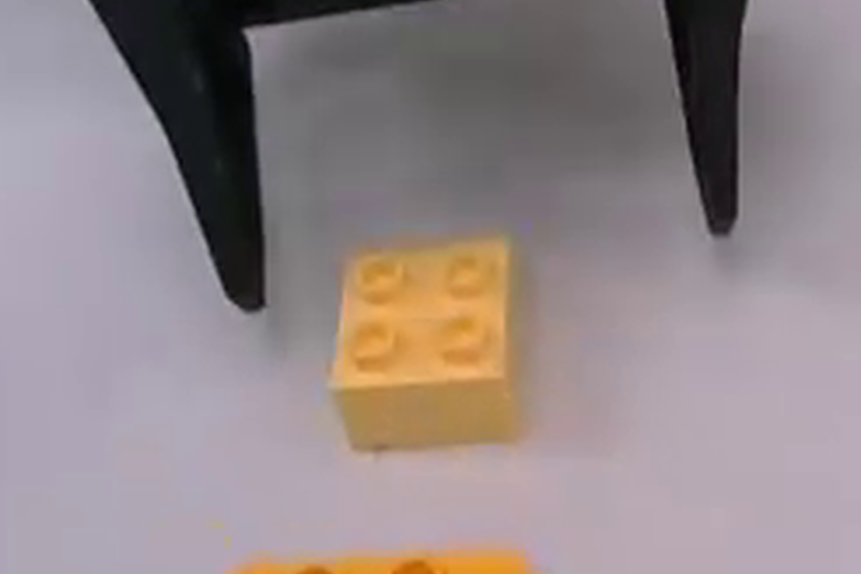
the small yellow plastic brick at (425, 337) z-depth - 254 millimetres
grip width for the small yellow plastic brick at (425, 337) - 31 millimetres
